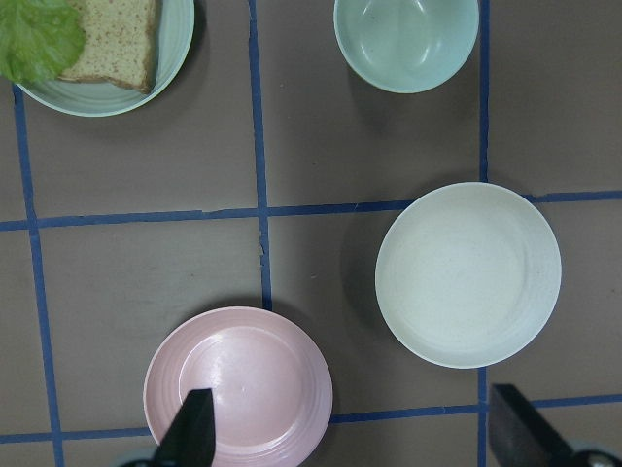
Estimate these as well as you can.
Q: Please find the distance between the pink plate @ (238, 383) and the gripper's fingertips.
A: Roughly 38.1 cm
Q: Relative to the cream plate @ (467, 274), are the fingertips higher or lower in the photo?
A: Lower
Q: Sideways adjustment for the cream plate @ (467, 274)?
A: Right: 16.1 cm
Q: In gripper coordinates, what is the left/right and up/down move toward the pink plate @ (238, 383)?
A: Left: 9.8 cm / down: 14.8 cm
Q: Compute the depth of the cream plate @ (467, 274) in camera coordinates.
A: Roughly 50.5 cm
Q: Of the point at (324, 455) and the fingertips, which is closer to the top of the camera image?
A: The fingertips
